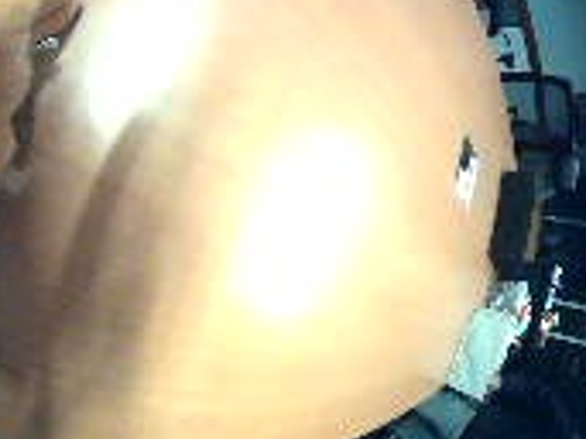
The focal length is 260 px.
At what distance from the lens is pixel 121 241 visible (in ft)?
0.559

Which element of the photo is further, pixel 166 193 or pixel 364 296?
pixel 364 296

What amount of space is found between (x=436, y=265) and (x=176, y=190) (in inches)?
21.81

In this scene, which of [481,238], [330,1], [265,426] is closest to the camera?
[330,1]

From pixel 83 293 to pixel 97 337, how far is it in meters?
0.039

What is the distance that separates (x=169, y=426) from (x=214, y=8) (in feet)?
1.313

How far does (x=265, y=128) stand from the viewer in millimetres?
230

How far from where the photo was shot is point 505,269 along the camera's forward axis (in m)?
1.009

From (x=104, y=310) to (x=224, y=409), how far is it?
173 millimetres

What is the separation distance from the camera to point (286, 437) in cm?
30.5

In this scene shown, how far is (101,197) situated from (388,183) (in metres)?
0.348

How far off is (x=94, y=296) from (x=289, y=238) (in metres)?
0.185

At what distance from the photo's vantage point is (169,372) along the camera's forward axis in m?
0.201

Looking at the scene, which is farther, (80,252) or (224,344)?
(224,344)

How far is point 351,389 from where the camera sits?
0.386 m

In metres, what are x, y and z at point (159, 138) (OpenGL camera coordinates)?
(-0.102, 0.060, -0.177)

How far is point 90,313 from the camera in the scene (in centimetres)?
15.9

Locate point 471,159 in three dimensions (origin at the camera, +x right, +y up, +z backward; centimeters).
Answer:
(49.2, 16.8, -60.2)

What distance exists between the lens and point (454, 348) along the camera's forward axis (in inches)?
31.06

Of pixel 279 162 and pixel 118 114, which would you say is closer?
pixel 118 114

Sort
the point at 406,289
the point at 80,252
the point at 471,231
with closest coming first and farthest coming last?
the point at 80,252, the point at 406,289, the point at 471,231

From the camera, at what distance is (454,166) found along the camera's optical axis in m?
0.523

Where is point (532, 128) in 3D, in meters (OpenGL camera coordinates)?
(2.712, 1.050, -2.060)
